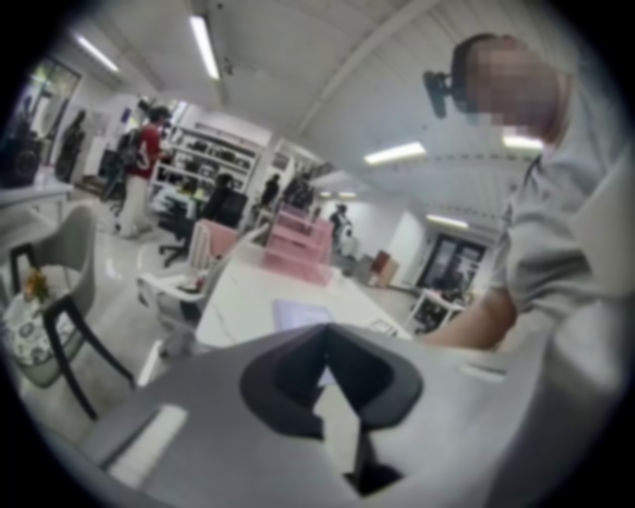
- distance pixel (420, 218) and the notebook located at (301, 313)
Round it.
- ~5.2 meters
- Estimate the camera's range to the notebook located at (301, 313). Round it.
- ~0.4 meters
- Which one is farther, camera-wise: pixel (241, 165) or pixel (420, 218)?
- pixel (420, 218)
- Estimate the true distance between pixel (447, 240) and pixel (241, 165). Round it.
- ~7.0 meters
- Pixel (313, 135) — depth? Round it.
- ~3.0 meters
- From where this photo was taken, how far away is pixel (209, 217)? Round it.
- ~1.4 meters
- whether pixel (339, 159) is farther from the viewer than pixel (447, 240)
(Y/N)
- N
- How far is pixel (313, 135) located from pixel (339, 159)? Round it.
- ~0.9 meters
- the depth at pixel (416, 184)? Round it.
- ~3.2 meters
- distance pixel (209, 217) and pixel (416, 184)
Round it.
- ~4.2 meters
